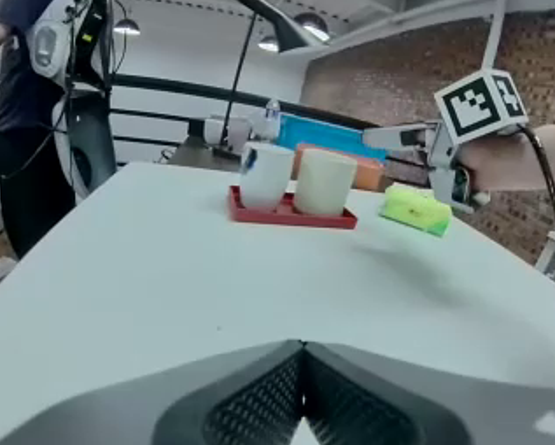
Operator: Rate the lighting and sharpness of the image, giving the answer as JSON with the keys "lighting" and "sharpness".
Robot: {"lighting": "bright", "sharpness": "slightly soft"}
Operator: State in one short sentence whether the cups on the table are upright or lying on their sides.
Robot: Both cups are upright.
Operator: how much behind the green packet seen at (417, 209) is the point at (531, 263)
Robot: 0.96 m.
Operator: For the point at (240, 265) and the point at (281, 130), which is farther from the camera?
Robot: The point at (281, 130).
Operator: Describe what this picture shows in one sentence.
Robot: A wrist or gripper camera looks across a white table holding two pale cups on a red tray and a bright yellow-green item, with another gripper bearing a black-and-white marker cube at the right and a person standing at the left.
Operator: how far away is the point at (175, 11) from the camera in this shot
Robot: 4.14 m.
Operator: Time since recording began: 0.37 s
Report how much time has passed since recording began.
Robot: 0.37 s
